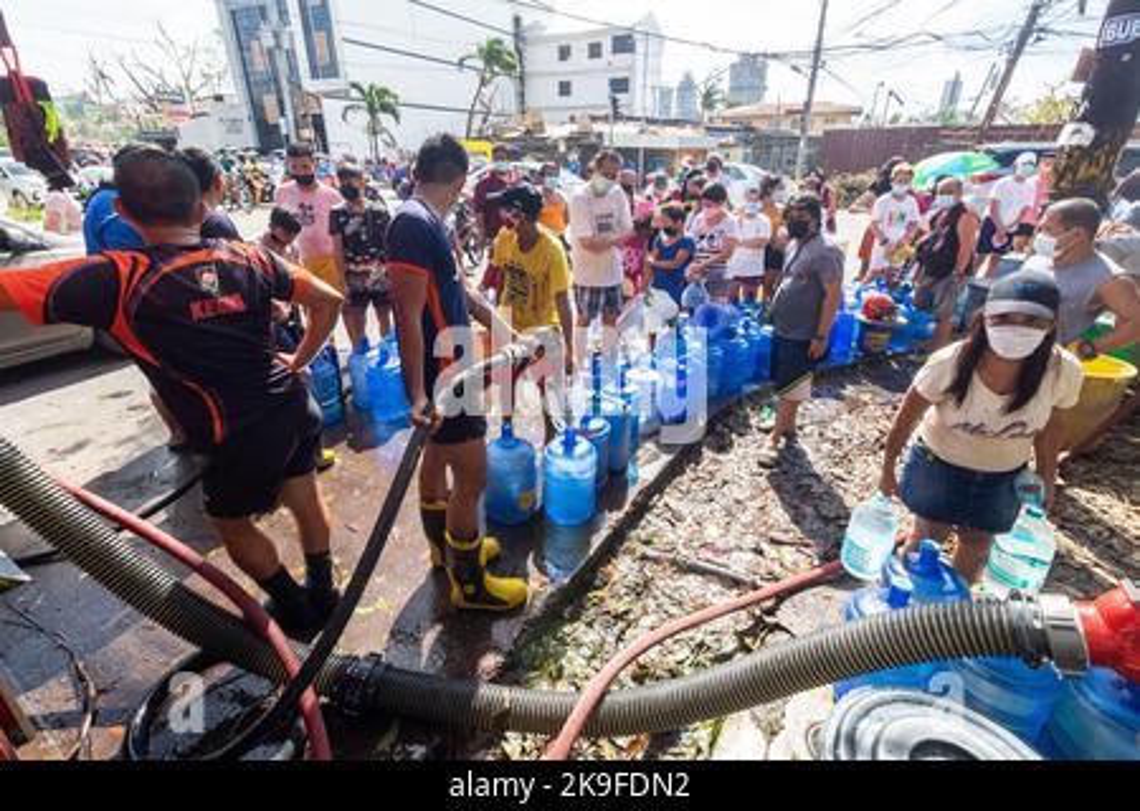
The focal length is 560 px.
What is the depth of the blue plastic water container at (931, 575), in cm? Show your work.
Edges: (885, 584), (967, 584)
Physical size ~ 29.7 cm
Size in pixels = 967 - 885 = 82 px
Depth = focal length * physical size / size in pixels = 560 * 29.7 / 82 = 202.8 cm
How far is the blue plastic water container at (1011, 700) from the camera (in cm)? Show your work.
Edges: (962, 689), (1063, 689)
Physical size ~ 31.7 cm
Size in pixels = 1063 - 962 = 101 px
Depth = focal length * physical size / size in pixels = 560 * 31.7 / 101 = 175.8 cm
